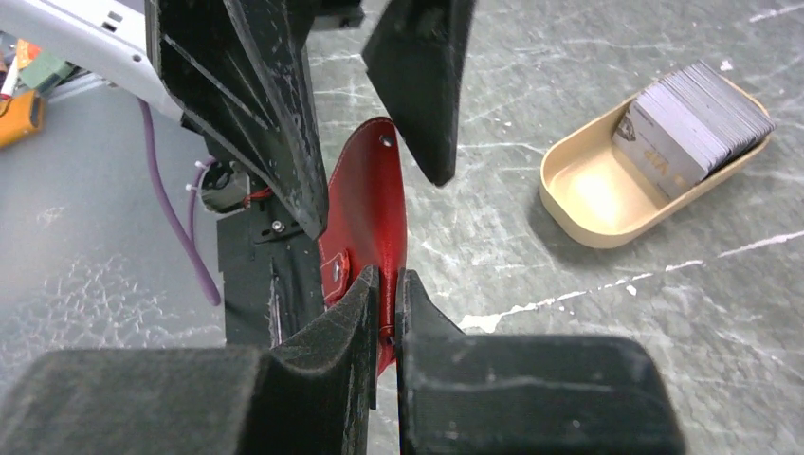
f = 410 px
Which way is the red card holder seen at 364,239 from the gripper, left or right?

Left

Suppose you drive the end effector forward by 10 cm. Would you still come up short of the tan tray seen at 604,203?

Yes

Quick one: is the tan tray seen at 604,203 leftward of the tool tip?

No

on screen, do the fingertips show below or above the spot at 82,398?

Above

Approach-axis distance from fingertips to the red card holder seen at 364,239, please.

Approximately 1.5 cm

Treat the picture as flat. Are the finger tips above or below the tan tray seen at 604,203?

Below

